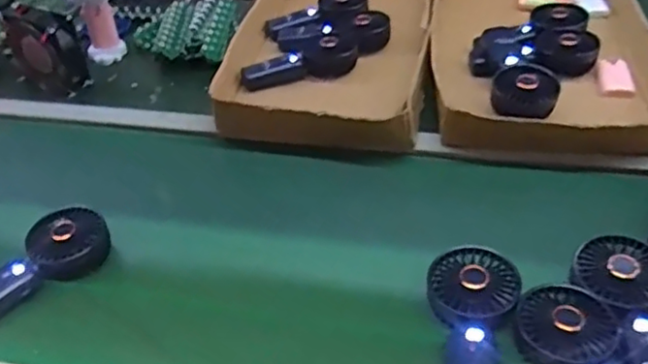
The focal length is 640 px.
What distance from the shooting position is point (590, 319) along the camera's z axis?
57.8 centimetres

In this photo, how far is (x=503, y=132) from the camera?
2.595 ft

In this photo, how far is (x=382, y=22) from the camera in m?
1.010

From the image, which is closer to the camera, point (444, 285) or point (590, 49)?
point (444, 285)

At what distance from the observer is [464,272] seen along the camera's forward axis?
620 millimetres

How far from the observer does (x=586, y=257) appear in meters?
0.629

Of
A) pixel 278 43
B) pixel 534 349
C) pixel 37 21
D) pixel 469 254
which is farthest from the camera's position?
pixel 278 43

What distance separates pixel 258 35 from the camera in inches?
41.39

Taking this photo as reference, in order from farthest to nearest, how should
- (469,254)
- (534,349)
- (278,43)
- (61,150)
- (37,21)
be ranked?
(278,43)
(37,21)
(61,150)
(469,254)
(534,349)

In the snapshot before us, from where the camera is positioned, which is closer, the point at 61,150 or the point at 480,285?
the point at 480,285

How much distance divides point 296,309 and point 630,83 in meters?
0.568

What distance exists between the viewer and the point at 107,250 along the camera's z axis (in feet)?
2.279

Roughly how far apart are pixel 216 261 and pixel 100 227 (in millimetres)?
135

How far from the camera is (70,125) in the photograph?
2.904 feet

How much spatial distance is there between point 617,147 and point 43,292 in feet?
2.221

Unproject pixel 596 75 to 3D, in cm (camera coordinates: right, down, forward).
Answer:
(38.1, -14.8, 92.0)

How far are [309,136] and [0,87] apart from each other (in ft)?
1.756

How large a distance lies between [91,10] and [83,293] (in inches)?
19.94

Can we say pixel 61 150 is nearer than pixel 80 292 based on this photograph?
No

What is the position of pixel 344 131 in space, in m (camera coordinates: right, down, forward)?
(0.025, -0.064, 0.808)

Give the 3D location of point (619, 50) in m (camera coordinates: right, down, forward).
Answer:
(0.433, -0.192, 0.965)

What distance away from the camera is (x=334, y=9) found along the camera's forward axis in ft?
3.508

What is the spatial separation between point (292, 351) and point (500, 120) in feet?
1.251
